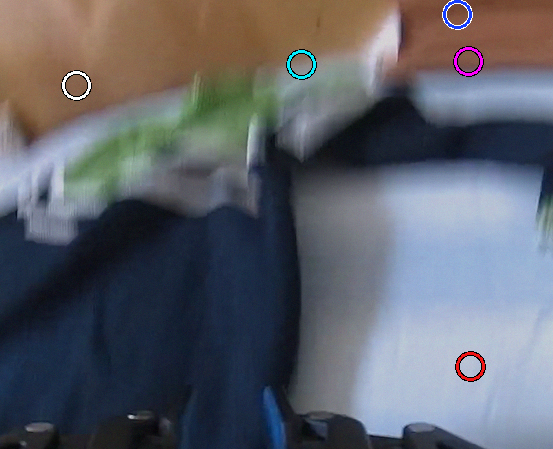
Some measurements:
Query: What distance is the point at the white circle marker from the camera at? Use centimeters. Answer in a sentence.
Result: From the lens, the point at the white circle marker is about 61.7 cm away.
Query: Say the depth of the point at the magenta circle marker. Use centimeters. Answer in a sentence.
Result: The photo places the point at the magenta circle marker at a depth of 39.6 cm.
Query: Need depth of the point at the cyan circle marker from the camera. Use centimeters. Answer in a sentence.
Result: The point at the cyan circle marker sits 53.4 cm from the camera.
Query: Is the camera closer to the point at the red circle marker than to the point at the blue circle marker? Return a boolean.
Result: true
